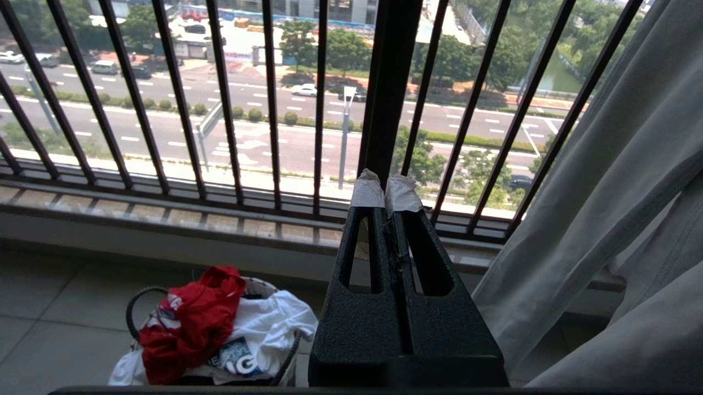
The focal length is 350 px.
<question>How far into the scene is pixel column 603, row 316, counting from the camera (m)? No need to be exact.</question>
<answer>1.21 m</answer>
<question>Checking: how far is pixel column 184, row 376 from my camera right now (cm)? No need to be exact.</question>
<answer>74 cm</answer>
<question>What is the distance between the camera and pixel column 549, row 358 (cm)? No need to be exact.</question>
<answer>115 cm</answer>
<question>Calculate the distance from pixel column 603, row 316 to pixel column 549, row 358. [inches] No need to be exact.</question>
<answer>10 in</answer>
